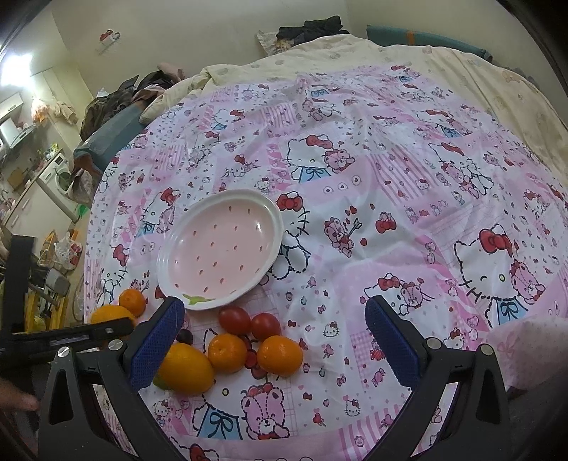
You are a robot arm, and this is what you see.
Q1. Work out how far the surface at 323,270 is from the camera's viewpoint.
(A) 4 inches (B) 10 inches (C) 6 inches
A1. B

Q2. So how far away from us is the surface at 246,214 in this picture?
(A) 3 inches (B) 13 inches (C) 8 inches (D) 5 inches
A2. B

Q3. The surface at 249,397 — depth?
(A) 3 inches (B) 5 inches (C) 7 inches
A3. C

